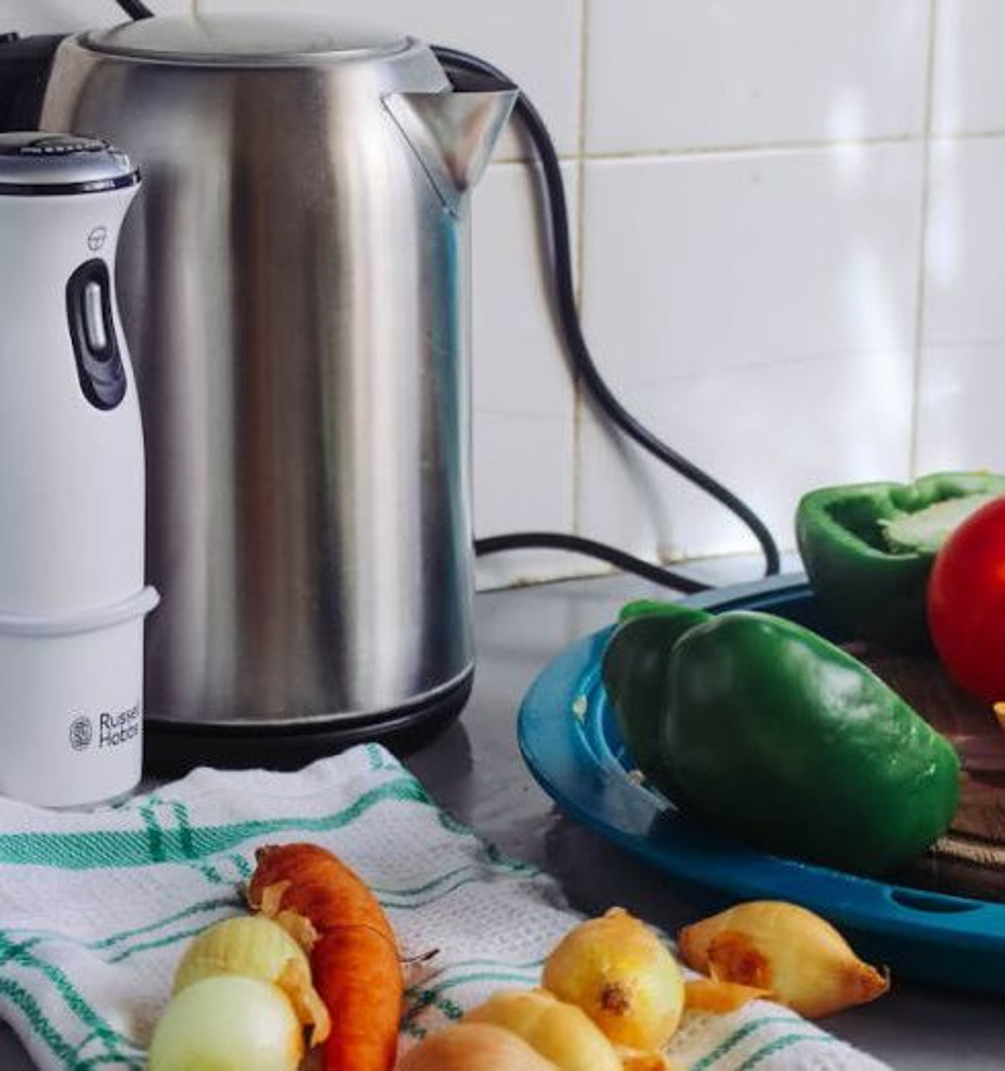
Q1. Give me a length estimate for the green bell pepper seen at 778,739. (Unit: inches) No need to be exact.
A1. 4

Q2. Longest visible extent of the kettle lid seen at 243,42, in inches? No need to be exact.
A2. 4

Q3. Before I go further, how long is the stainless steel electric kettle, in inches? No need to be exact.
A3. 9

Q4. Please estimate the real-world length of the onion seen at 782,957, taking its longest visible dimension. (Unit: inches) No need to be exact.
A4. 2

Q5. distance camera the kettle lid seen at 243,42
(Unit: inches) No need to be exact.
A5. 45

